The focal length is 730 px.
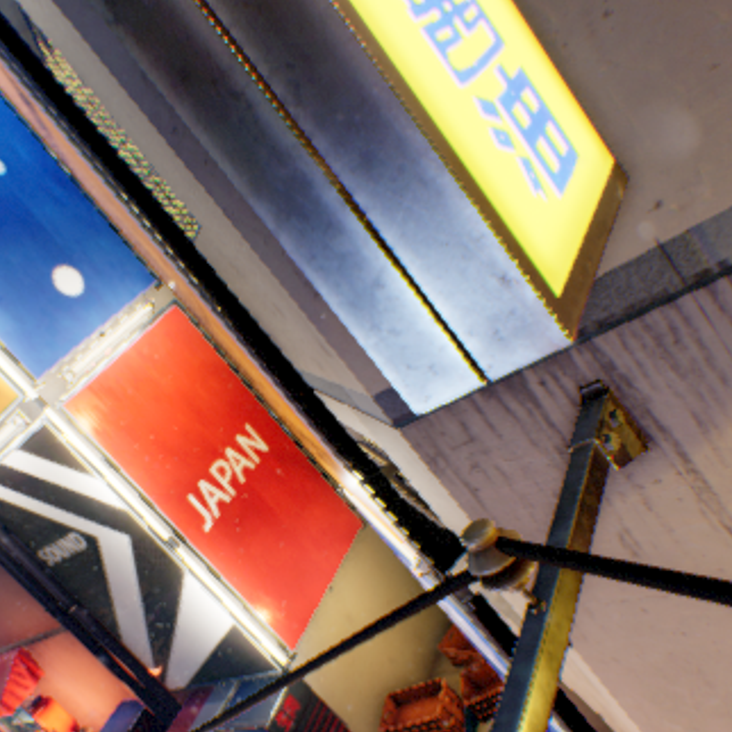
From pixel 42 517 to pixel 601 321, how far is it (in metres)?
8.48

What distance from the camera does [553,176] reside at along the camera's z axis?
5.95 feet

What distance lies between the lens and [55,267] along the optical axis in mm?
8840

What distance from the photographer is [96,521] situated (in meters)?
8.52

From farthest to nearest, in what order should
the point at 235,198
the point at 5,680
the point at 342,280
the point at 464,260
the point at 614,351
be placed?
the point at 5,680 > the point at 235,198 > the point at 614,351 > the point at 342,280 > the point at 464,260

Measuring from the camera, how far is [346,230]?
1548 millimetres

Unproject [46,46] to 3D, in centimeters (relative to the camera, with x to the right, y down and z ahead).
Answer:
(-206, -202, 473)

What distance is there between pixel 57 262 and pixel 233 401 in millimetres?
2954

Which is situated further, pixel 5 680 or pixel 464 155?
pixel 5 680

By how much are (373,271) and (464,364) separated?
0.27m

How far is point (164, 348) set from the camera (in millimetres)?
9599

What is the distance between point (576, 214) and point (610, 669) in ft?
7.27

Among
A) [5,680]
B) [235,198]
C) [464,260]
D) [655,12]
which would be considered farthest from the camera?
[5,680]

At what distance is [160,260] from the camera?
13.1 feet

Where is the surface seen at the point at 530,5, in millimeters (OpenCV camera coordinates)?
(383, -878, 2098)

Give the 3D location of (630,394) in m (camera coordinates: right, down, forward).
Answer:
(0.82, 0.11, 2.54)

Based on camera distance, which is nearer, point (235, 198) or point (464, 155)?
point (464, 155)

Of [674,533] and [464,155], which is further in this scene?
[674,533]

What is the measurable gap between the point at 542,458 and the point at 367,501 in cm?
151

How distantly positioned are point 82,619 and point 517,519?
8.86 metres

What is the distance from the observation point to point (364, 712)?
9.57m

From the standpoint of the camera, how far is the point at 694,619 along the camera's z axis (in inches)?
114

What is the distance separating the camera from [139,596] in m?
9.11
